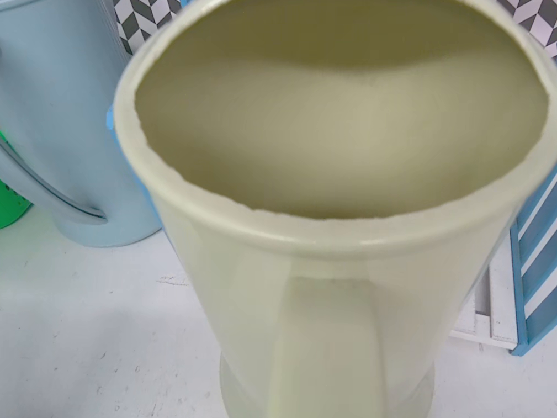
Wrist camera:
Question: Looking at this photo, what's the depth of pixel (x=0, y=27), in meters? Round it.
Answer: 0.23m

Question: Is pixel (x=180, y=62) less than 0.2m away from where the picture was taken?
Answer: yes

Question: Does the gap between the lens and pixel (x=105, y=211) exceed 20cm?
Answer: yes

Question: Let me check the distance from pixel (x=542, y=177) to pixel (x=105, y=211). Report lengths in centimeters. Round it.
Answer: 34cm

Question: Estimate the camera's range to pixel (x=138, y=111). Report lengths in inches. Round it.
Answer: 3in

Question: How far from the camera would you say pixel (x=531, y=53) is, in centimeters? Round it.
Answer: 9cm

